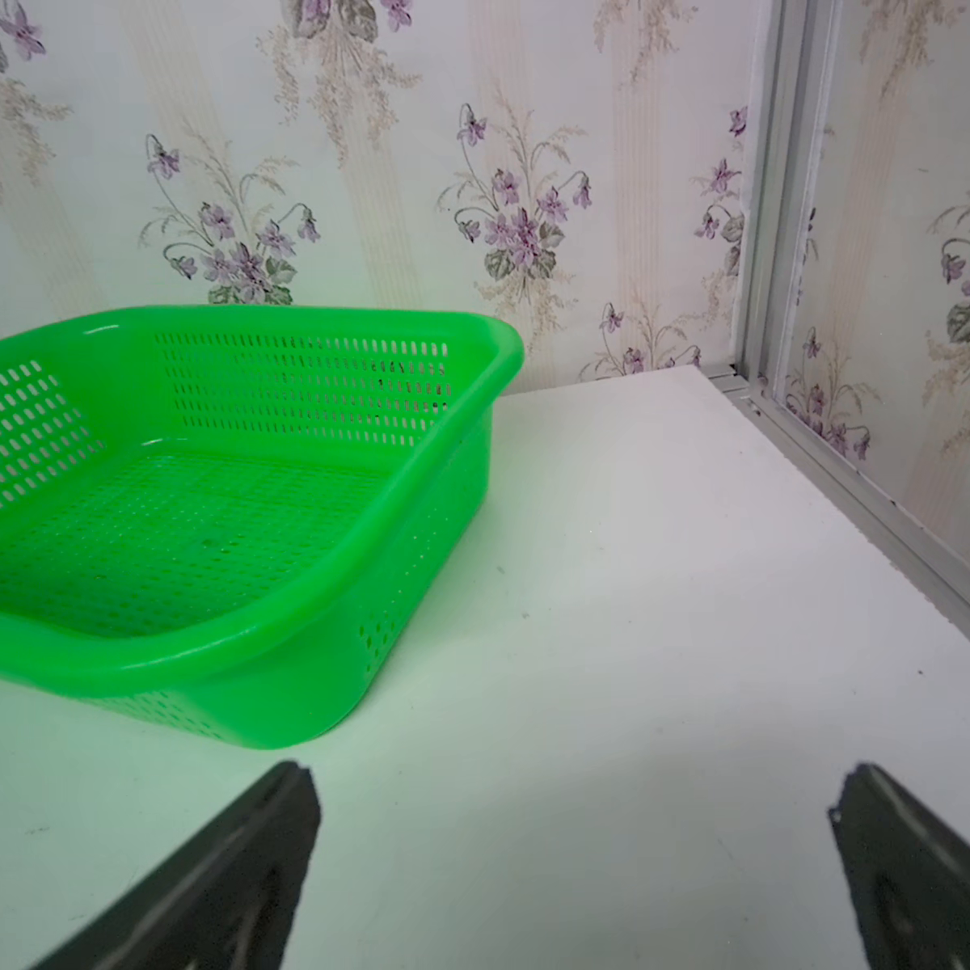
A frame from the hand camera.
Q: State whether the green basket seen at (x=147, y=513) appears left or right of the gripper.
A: Pretty sure it's left.
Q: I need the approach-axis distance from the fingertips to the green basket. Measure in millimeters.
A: Estimated 254 mm.
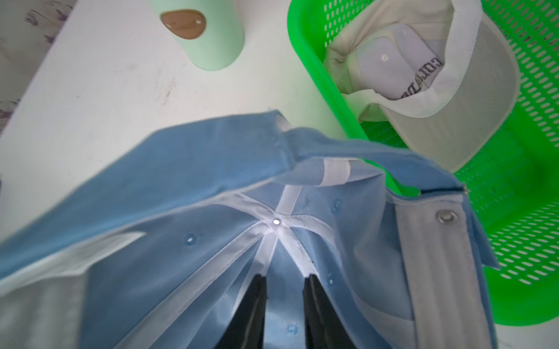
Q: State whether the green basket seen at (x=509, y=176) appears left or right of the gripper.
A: Pretty sure it's right.
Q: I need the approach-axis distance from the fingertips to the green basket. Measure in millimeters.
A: Estimated 164 mm.
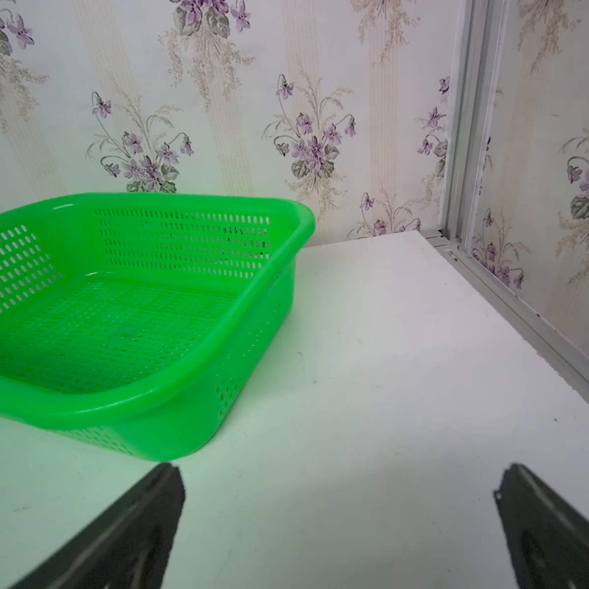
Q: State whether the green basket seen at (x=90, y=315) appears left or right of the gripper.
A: Pretty sure it's left.
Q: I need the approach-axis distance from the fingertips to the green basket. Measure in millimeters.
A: Estimated 257 mm.
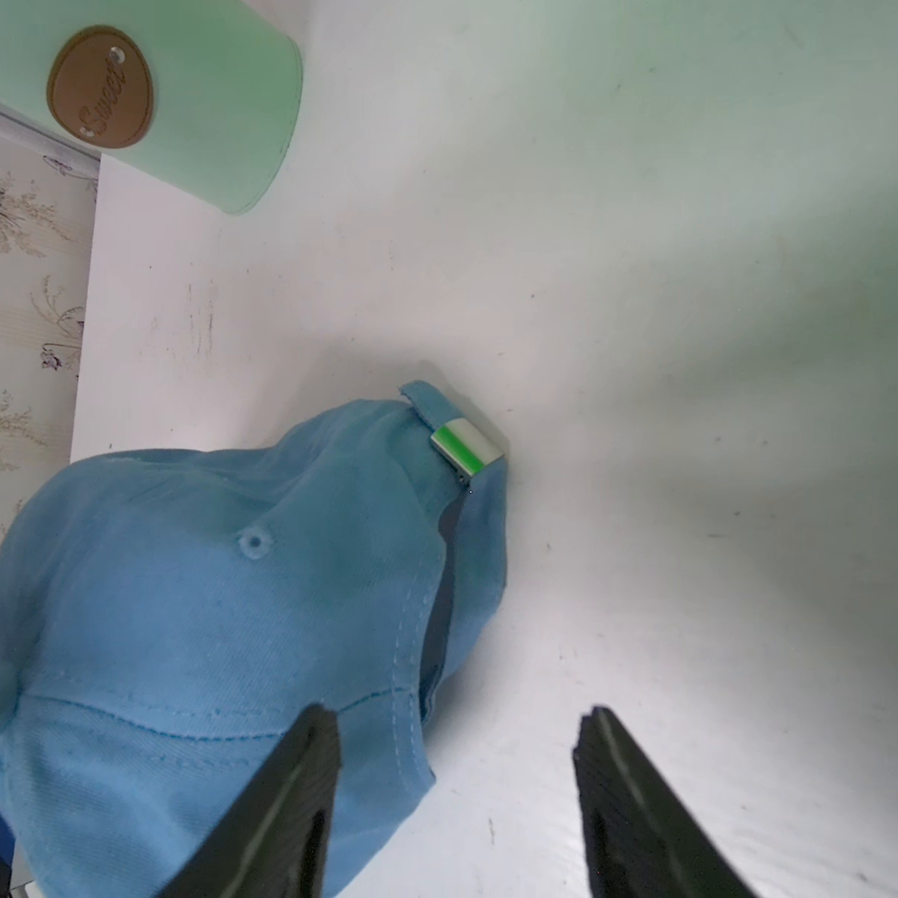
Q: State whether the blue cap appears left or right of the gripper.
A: Pretty sure it's left.
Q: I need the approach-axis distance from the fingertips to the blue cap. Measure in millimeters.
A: Estimated 28 mm.
